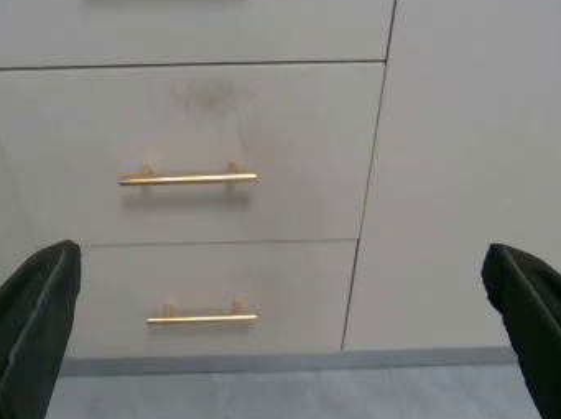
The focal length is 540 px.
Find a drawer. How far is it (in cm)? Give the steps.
Location: (185, 120)
Edge pixels: (9, 158), (371, 150)
Apparent span = sqrt((371 - 9)**2 + (158 - 150)**2) = 362 px
True span ~ 42.0 cm
Distance from the camera = focal length * true span / apparent span = 540 * 42.0 / 362 = 62.7 cm
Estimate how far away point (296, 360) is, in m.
0.911
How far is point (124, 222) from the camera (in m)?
0.695
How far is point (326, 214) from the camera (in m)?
0.706
